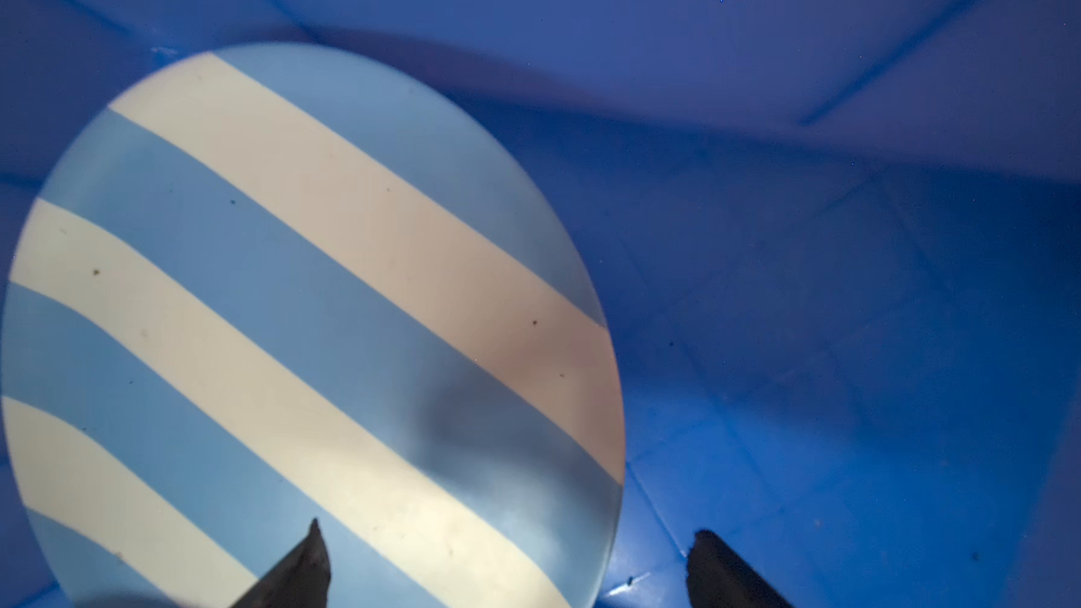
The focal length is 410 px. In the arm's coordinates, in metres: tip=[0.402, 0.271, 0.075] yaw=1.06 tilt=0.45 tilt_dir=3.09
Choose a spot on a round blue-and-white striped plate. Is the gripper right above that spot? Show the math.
Round blue-and-white striped plate: pixel (304, 324)
Where the gripper would land: (516, 523)
Error right in the image: about -0.063 m
Error up in the image: about 0.047 m
Image right, in the arm's axes = (cos(yaw), sin(yaw)) = (cos(1.06), sin(1.06)) = (0.489, 0.872)
Image up, in the arm's axes = (-sin(yaw), cos(yaw)) = (-0.872, 0.489)
Move = error right * image right + error up * image up = -0.063 * (0.489, 0.872) + 0.047 * (-0.872, 0.489) = (-0.072, -0.032) m
New position = tip + move = (0.402, 0.271) + (-0.072, -0.032) = (0.330, 0.239) m
Distance to move = sqrt((-0.072)^2 + (-0.032)^2) = 0.079 m
Lined up (within 0.02 m)? 0.079 >= 0.02, so no
